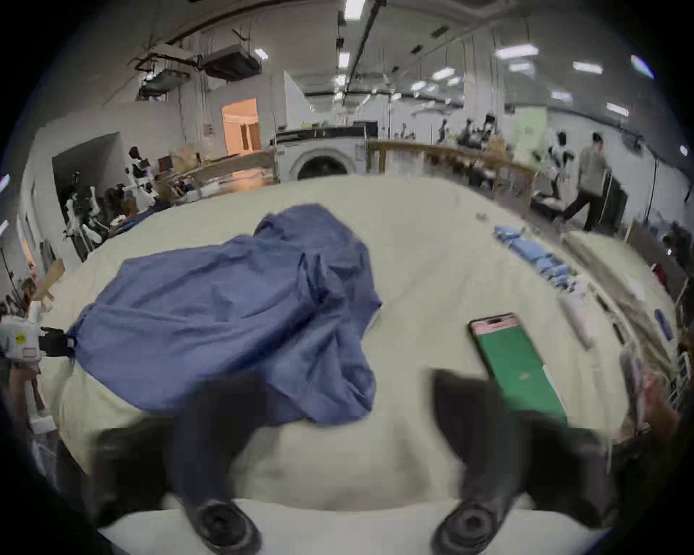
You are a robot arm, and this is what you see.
Tell me if the spot at (x=488, y=150) is farther away than the spot at (x=349, y=167). Answer yes or no. Yes
is the camera less than 2 m away from the spot at (x=255, y=127)
Answer yes or no. No
Could you work out the distance between the spot at (x=488, y=150) and the spot at (x=208, y=344)? Tell me briefly. That's roughly 2.51 m.
Using depth, how far is the spot at (x=478, y=182) from the spot at (x=255, y=127)? Tell me briefly. About 5.85 m apart.
From where this photo was taken, how far away is the spot at (x=208, y=344)? Tell me briefly. Depth: 0.19 m.
What's nearer the camera in this picture, the spot at (x=478, y=182) or the spot at (x=339, y=448)? Tell me briefly. Closer: the spot at (x=339, y=448)
